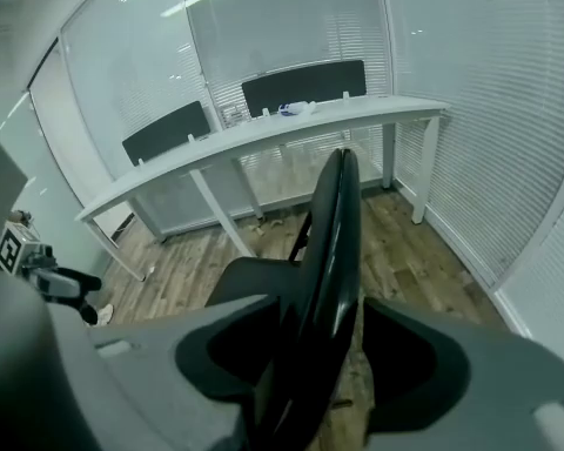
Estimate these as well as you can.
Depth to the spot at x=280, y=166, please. 135.3 centimetres
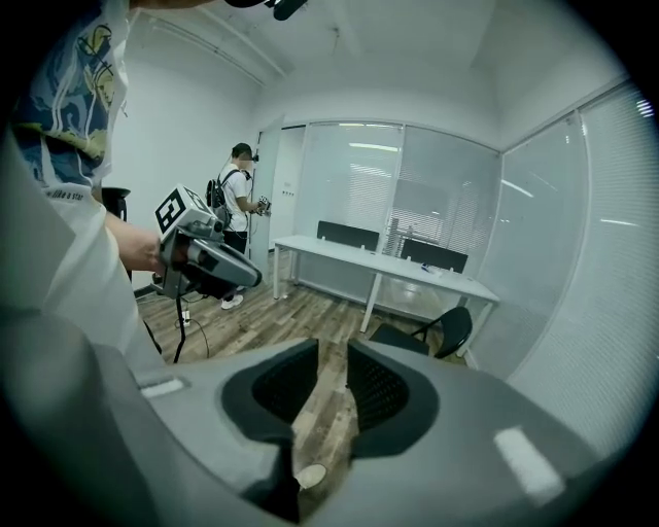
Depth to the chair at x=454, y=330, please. 63.7 centimetres
